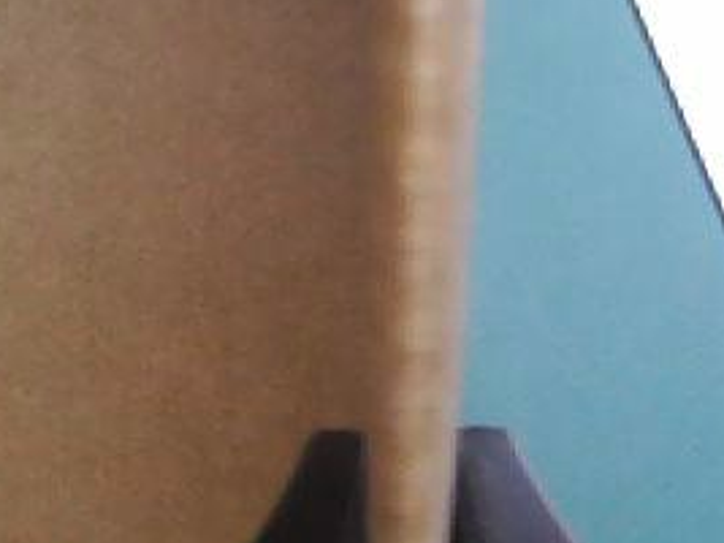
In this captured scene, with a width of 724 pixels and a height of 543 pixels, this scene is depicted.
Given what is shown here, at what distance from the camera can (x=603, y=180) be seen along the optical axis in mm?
384

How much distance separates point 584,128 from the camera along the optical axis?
384 mm

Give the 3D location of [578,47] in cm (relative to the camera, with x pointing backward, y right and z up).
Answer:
(-38.5, 6.3, 6.5)

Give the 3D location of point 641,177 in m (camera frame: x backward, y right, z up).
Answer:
(-0.385, 0.081, 0.027)

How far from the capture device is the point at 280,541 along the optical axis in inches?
3.88

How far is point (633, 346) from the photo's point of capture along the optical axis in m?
0.383

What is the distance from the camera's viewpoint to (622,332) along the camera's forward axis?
0.383 meters

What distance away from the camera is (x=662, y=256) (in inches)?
15.11

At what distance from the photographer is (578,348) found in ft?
1.253

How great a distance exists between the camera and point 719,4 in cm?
38.7

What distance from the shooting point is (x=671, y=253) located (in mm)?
384

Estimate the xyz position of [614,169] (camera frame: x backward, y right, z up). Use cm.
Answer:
(-38.4, 7.3, 2.9)
